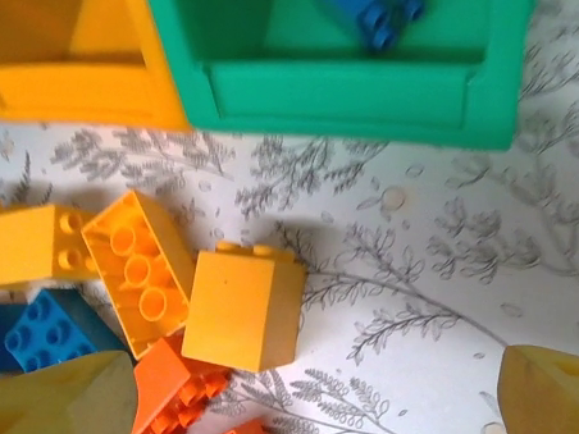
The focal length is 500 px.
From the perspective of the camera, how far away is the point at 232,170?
0.226m

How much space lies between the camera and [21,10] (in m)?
0.244

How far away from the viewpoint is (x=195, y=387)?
0.187 meters

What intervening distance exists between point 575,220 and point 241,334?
12.3 centimetres

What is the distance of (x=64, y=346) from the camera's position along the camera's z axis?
22.1cm

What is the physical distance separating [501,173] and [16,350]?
217 millimetres

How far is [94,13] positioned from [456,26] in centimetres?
19.5

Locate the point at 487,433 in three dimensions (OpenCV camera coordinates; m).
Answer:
(0.067, 0.073, 0.171)

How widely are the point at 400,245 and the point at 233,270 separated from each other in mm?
64

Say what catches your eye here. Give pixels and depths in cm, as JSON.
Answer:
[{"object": "plain yellow brick", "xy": [241, 307], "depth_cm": 17.9}, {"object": "yellow plastic bin", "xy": [39, 92], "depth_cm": 22.6}]

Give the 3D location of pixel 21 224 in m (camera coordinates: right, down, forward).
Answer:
(-0.119, 0.003, 0.227)

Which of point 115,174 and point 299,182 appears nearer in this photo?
point 299,182

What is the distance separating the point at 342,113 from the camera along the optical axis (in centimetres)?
17.1

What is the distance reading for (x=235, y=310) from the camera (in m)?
0.180

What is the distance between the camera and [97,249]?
0.220m

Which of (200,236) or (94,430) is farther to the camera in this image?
(200,236)

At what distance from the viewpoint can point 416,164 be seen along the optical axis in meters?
0.195

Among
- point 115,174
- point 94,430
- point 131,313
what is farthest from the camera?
point 115,174
